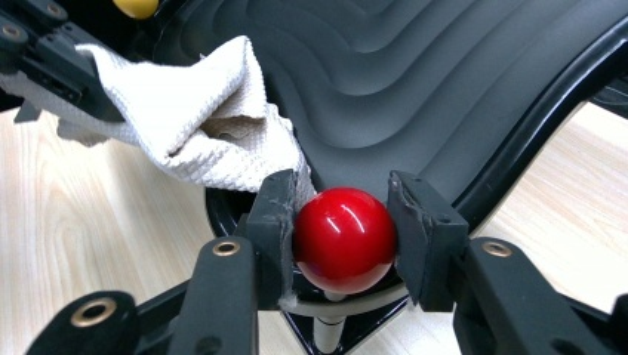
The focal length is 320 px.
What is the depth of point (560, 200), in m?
0.28
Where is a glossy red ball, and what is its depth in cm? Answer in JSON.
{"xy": [344, 238], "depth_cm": 8.2}
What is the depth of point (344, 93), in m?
0.17
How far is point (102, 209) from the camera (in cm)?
27.1
